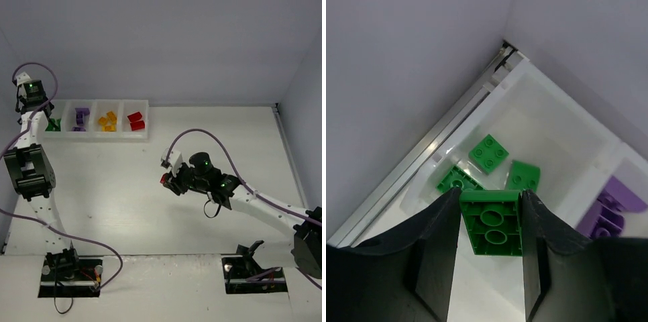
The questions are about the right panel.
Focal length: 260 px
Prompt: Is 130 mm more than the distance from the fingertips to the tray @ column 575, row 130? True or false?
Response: false

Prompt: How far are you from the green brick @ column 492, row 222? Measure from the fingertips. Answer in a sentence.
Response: From the fingertips, the distance to the green brick @ column 492, row 222 comes to 17 mm.

